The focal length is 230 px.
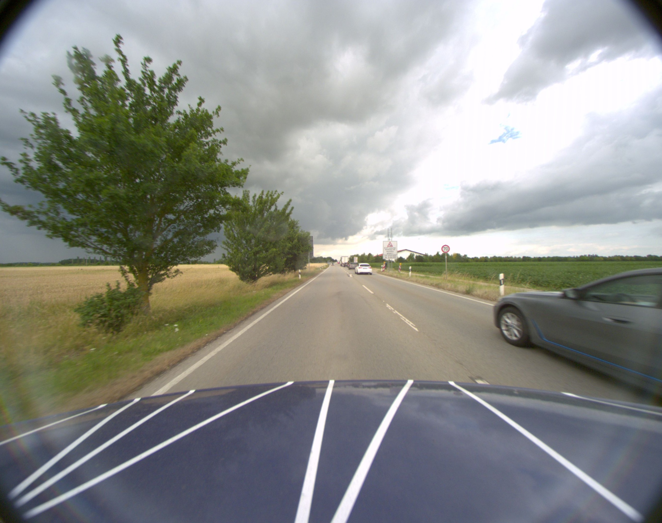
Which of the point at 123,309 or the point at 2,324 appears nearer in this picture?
the point at 123,309

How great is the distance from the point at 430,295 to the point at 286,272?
16.2 metres

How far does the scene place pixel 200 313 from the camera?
24.5 feet

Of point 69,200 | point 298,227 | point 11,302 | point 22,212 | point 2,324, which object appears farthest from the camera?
point 298,227

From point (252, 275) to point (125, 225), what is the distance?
31.0ft

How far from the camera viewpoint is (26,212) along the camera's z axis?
17.5ft

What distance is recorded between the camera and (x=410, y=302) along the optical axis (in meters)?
9.36

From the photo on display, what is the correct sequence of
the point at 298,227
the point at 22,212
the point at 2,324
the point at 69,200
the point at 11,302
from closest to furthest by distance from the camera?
the point at 69,200
the point at 22,212
the point at 2,324
the point at 11,302
the point at 298,227

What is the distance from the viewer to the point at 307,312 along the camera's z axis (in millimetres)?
7735

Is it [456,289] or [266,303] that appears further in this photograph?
[456,289]

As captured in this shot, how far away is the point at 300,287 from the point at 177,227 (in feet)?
31.3

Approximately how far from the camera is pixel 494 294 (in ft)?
32.4

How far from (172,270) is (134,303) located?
159 cm

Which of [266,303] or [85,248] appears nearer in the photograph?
[85,248]

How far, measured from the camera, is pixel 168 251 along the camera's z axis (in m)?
6.36

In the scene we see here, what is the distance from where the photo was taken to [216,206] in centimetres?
606

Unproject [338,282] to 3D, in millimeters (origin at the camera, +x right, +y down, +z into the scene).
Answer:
(491, 1477, 19028)

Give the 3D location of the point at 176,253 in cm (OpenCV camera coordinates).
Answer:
(-453, -30, 674)

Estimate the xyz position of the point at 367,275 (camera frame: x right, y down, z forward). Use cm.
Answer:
(412, 135, 2687)

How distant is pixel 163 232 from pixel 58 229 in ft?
6.67

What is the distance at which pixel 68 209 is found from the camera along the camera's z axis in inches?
233

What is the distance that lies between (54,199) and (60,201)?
0.48 m

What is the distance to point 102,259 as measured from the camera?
6.49 meters
